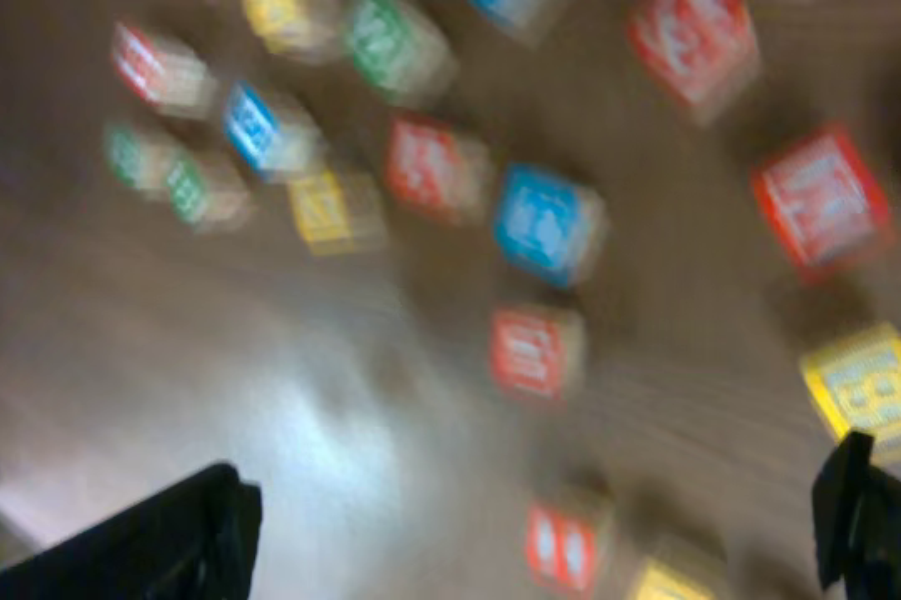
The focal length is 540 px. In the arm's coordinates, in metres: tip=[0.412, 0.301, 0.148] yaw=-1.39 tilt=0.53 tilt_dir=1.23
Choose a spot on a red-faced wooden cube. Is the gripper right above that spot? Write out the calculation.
Red-faced wooden cube: at (538, 334)
Where the gripper would land: (675, 325)
Error right in the picture ≈ -0.051 m
Error up in the picture ≈ -0.004 m
Picture right, in the arm's axes = (cos(yaw), sin(yaw)) = (cos(-1.39), sin(-1.39)) = (0.180, -0.984)
Picture up, in the arm's axes = (-sin(yaw), cos(yaw)) = (0.984, 0.180)
Move = error right * picture right + error up * picture up = -0.051 * (0.180, -0.984) + (-0.004) * (0.984, 0.180) = (-0.013, 0.049) m
Target = tip + move = (0.412, 0.301) + (-0.013, 0.049) = (0.399, 0.350) m
Distance to move = sqrt((-0.013)^2 + 0.049^2) = 0.051 m
Lined up (within 0.02 m)? 0.051 >= 0.02, so no
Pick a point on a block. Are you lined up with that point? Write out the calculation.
Block: at (871, 392)
Where the gripper would land: (675, 325)
Error right in the picture ≈ 0.069 m
Error up in the picture ≈ -0.010 m
Picture right, in the arm's axes = (cos(yaw), sin(yaw)) = (cos(-1.39), sin(-1.39)) = (0.180, -0.984)
Picture up, in the arm's axes = (-sin(yaw), cos(yaw)) = (0.984, 0.180)
Move = error right * picture right + error up * picture up = 0.069 * (0.180, -0.984) + (-0.010) * (0.984, 0.180) = (0.003, -0.070) m
Target = tip + move = (0.412, 0.301) + (0.003, -0.070) = (0.415, 0.231) m
Distance to move = sqrt(0.003^2 + (-0.070)^2) = 0.070 m
Lined up (within 0.02 m)? 0.070 >= 0.02, so no
